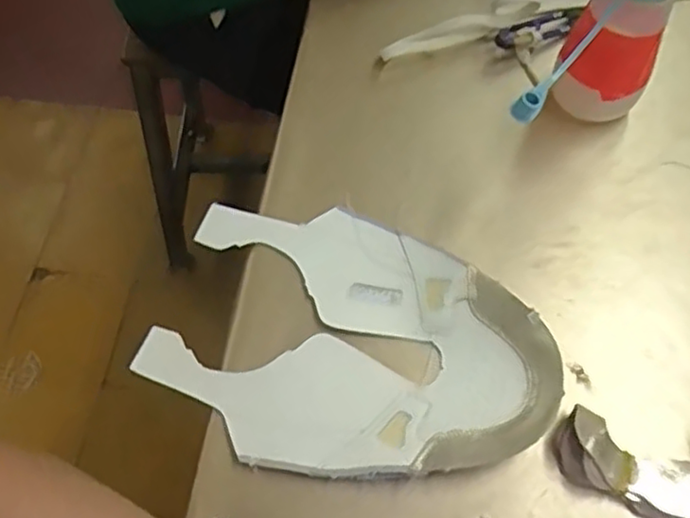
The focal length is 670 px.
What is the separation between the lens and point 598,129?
1.695 ft

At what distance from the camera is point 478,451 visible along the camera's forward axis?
396 millimetres

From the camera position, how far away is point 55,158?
140.4cm

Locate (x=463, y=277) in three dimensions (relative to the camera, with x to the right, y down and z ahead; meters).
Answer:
(0.078, 0.012, 0.446)

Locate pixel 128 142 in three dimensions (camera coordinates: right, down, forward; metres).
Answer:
(-0.458, -0.246, 1.404)

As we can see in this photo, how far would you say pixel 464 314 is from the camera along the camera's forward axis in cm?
44.0

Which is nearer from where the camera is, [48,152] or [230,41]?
[230,41]

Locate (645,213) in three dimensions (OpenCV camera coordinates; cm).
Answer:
(21.2, -3.2, 48.1)

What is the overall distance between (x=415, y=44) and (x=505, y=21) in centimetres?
7.6

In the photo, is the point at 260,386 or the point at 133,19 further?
the point at 133,19

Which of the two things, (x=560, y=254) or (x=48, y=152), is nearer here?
(x=560, y=254)

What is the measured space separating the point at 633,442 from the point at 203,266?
95.1 centimetres

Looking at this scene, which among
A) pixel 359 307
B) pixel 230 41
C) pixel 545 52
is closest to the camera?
pixel 359 307

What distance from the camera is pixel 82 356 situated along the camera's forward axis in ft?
4.004

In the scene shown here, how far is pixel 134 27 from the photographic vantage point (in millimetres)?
811

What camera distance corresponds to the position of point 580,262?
464 mm

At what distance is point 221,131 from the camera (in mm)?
1389

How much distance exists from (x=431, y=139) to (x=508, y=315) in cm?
16.1

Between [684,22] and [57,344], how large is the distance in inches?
44.30

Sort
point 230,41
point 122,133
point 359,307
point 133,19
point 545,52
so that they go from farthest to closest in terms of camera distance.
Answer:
point 122,133
point 133,19
point 230,41
point 545,52
point 359,307

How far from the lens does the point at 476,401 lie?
41.4cm

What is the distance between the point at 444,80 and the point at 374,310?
21.2 centimetres

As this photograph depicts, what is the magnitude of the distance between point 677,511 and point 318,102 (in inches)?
14.24
